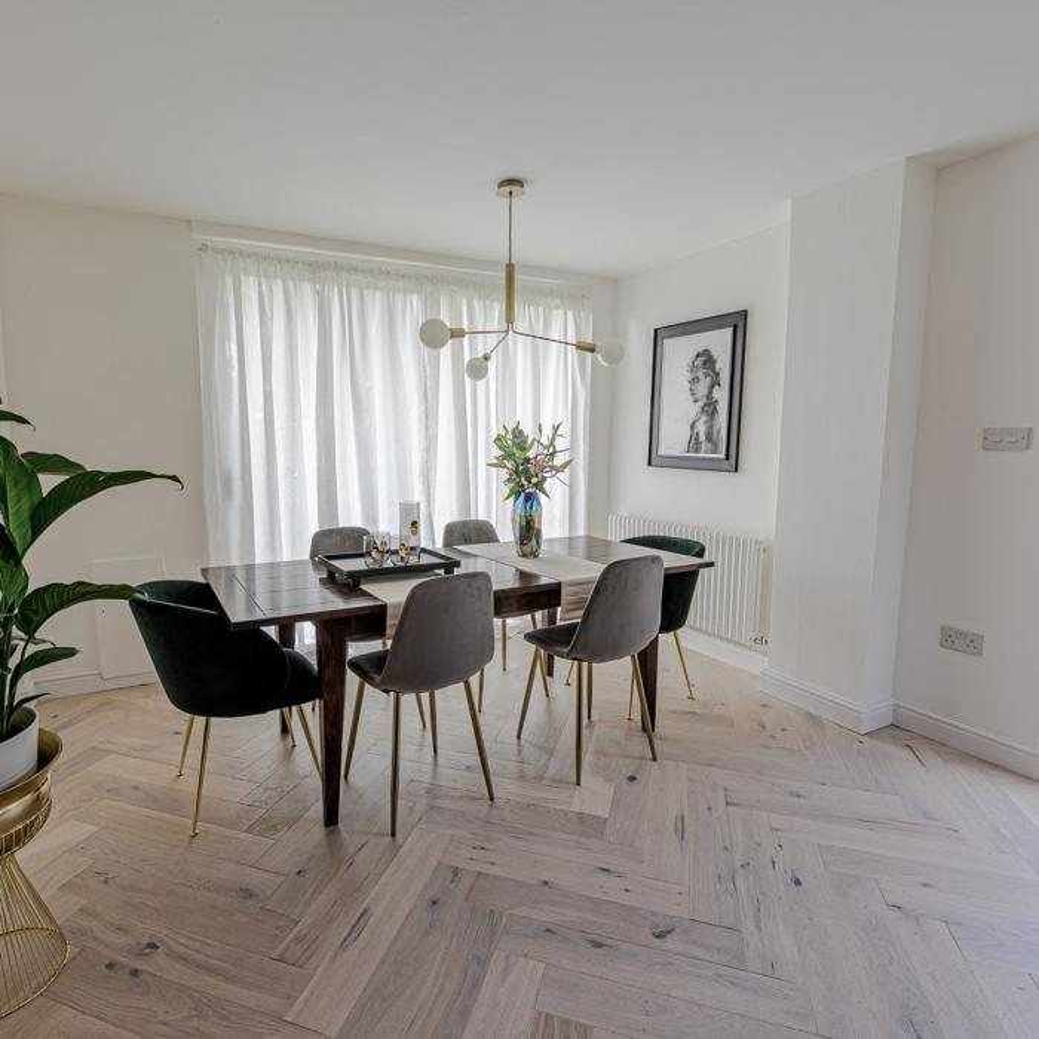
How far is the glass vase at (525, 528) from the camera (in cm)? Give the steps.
Endpoints: (527, 490), (527, 558)
True size ≈ 32.4 cm
Size in the image = 558 − 490 = 68 px
Focal length ≈ 660 px
Distance from the camera = focal length × true size ÷ size in the image = 660 × 32.4 ÷ 68 = 314.5 cm
